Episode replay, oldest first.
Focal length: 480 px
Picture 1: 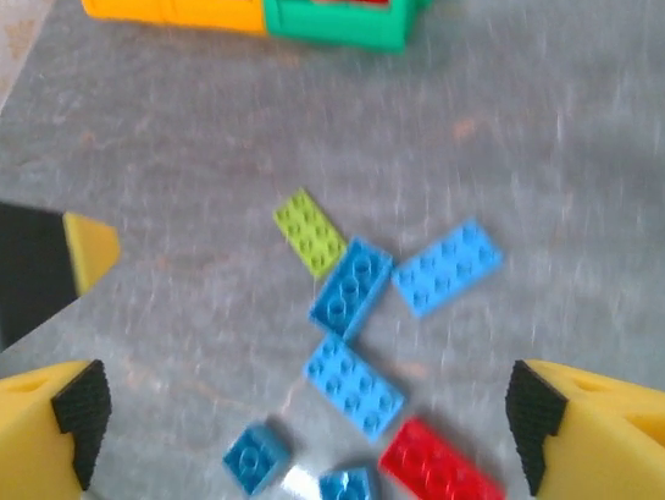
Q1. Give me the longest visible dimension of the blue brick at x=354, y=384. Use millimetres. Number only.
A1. 63

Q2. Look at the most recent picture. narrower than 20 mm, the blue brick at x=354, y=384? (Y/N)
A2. N

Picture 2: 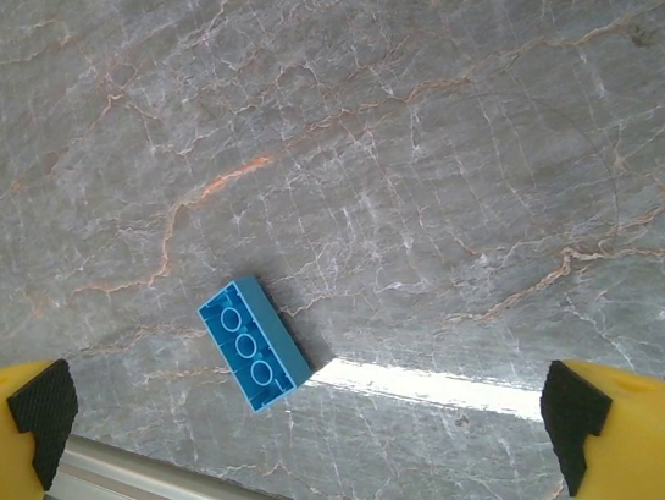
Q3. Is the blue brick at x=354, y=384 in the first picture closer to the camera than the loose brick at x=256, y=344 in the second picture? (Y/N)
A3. N

